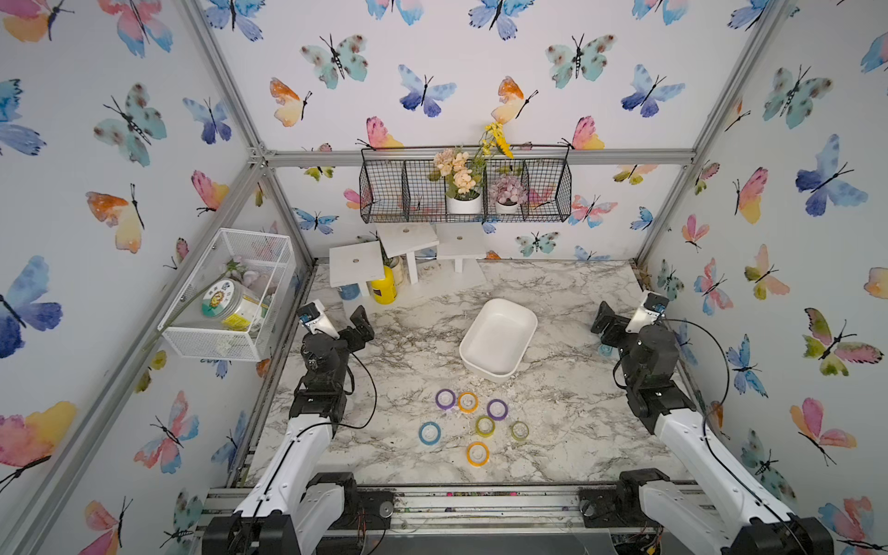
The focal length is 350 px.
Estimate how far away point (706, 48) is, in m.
0.78
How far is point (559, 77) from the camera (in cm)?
83.0
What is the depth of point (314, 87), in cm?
83.7
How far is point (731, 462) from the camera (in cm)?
47.9
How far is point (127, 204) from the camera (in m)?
0.62
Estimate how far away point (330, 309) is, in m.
1.10
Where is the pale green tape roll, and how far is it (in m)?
(520, 429), 0.864 m
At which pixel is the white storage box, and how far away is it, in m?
(496, 344), 1.024 m
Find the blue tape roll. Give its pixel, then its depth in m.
(421, 438), 0.850 m
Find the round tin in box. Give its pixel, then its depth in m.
(225, 298), 0.642 m
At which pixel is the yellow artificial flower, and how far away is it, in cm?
(497, 138), 82.8 cm
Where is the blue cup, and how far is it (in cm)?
(351, 292), 107.7 cm
